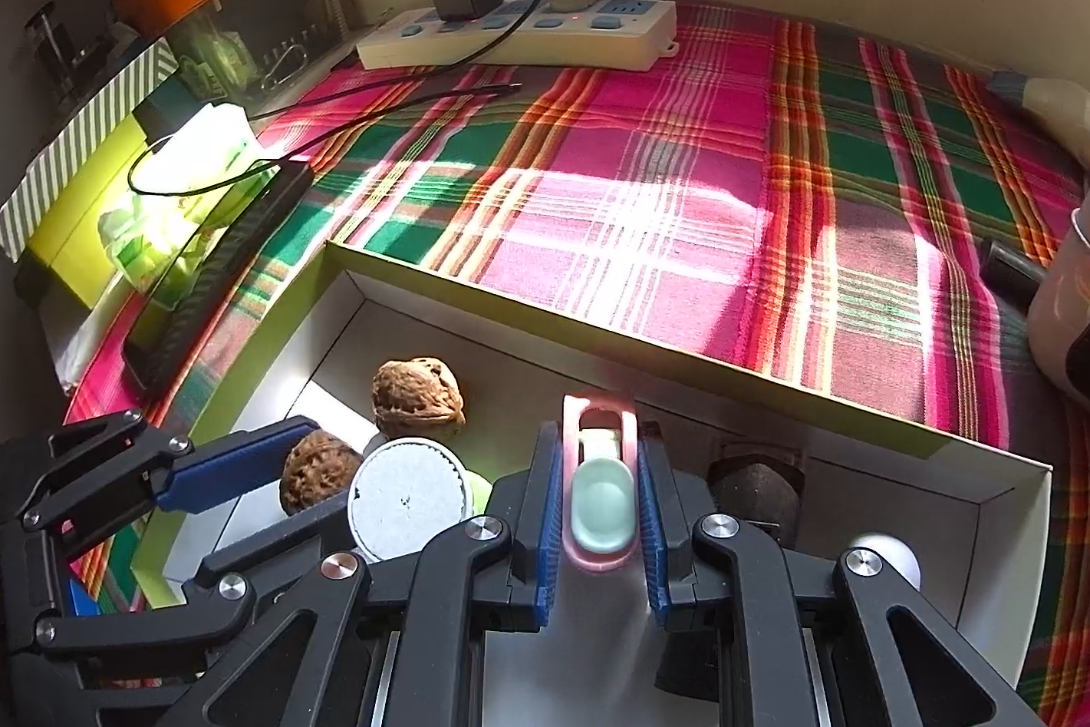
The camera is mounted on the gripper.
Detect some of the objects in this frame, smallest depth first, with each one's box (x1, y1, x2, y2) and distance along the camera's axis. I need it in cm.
white ball: [849, 533, 921, 592]; 8.7 cm
brown walnut: [371, 357, 466, 439]; 12.1 cm

